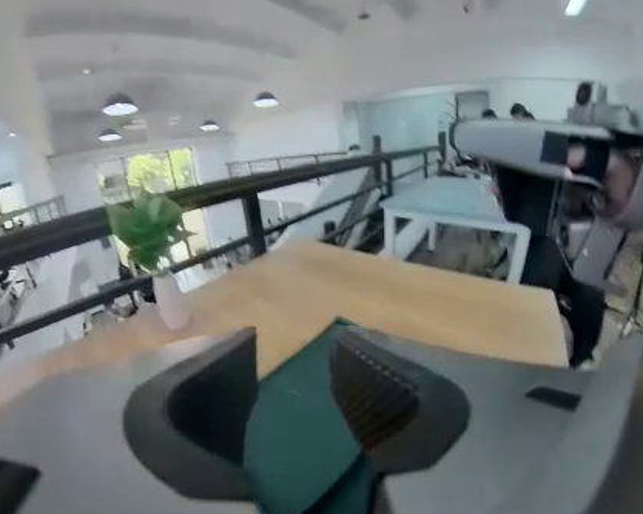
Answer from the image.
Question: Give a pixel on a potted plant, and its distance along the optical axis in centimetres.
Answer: (x=150, y=233), 29 centimetres

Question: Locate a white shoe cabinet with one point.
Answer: not in frame

